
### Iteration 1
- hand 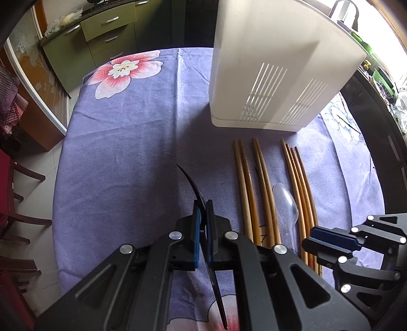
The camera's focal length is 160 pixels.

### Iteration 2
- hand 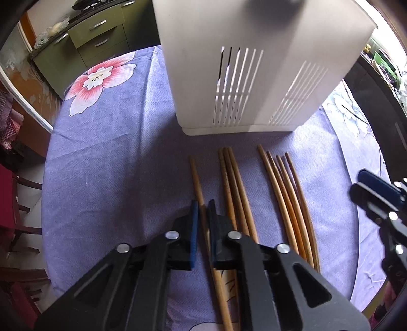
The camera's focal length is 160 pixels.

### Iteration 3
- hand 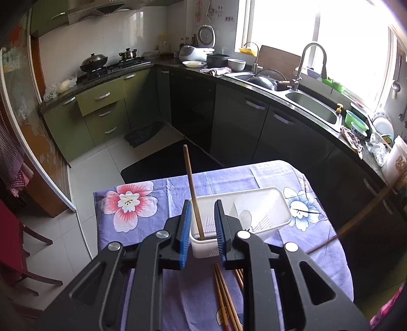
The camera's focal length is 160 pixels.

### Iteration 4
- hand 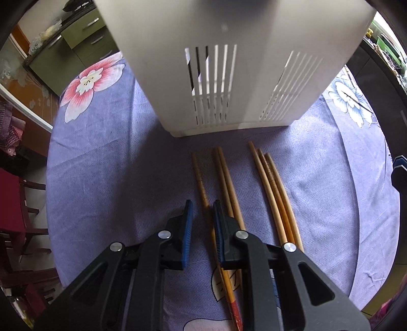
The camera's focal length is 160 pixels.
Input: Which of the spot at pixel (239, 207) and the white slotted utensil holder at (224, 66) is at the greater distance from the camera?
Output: spot at pixel (239, 207)
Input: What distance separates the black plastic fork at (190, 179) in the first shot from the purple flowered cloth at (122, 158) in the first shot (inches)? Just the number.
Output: 3.3
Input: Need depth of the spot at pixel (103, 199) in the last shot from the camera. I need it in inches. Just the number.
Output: 5.5
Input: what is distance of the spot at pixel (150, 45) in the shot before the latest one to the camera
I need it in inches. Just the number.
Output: 62.5
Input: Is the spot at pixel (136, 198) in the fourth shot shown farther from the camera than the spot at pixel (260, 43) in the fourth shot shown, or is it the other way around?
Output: spot at pixel (136, 198) in the fourth shot shown
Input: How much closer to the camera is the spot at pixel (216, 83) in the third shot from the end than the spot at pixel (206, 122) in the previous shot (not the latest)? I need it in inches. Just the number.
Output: 46.2
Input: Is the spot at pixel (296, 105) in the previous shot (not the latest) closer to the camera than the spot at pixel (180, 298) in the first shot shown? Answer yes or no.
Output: No
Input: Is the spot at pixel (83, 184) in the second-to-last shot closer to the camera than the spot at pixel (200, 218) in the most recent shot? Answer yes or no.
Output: No
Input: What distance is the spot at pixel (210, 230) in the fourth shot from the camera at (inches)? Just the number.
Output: 5.0
